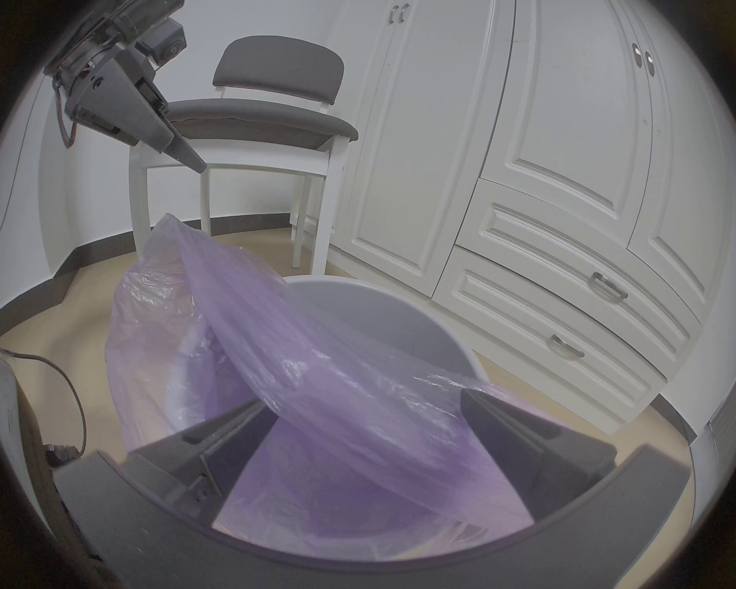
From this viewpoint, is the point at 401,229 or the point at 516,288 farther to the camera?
the point at 401,229

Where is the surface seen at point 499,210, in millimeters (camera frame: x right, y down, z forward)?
(316, -204, 403)

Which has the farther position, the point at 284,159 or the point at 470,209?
the point at 470,209

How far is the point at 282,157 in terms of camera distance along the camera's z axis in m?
0.249

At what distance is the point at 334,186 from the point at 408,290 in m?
0.418

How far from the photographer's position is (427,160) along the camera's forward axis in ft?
1.555

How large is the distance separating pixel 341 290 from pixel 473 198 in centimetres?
43.1

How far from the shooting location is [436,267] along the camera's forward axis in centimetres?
55.5

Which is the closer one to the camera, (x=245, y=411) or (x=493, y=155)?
(x=245, y=411)

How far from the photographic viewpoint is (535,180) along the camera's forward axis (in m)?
0.329

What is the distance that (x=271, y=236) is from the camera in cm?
98.8

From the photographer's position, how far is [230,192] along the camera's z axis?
80.6 centimetres

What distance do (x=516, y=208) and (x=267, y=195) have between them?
1.126 metres

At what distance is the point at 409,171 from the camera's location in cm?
51.5

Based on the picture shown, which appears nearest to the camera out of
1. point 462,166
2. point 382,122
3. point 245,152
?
point 245,152

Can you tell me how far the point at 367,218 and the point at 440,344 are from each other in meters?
0.565

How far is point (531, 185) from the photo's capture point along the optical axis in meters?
0.338

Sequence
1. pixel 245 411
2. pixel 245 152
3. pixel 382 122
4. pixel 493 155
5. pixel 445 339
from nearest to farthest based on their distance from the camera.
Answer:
pixel 245 411
pixel 445 339
pixel 245 152
pixel 493 155
pixel 382 122

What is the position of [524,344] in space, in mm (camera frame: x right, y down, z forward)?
(420, 132, 440)

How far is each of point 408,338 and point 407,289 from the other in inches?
17.13

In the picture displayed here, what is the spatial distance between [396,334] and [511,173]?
18.48 inches

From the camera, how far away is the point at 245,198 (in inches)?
34.55

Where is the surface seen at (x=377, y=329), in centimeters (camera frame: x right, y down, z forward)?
(1.1, 4.1, 23.8)
